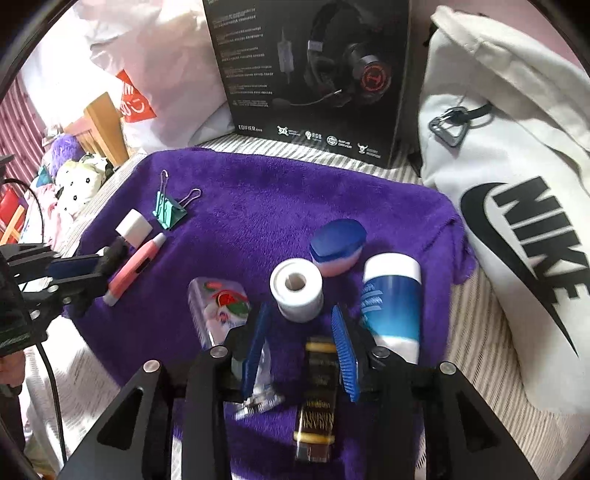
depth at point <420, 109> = 15.7 centimeters
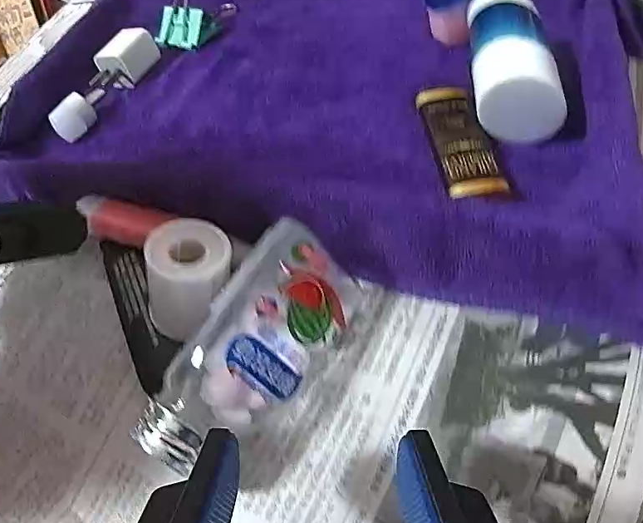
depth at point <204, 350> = 13.8 centimeters
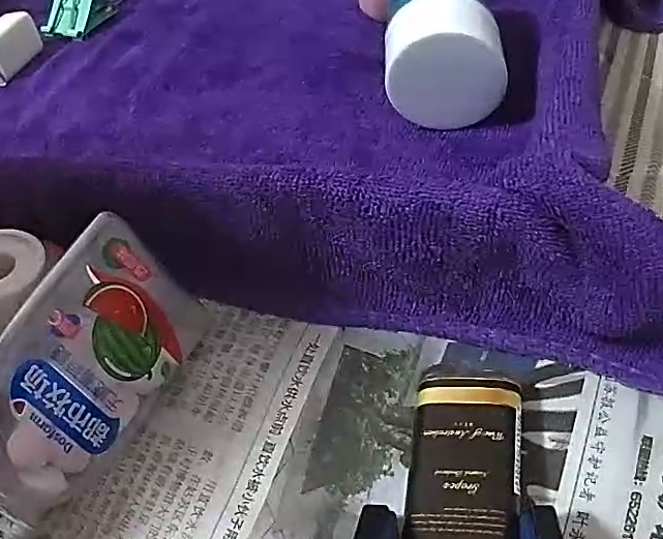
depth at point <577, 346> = 13.2 centimeters
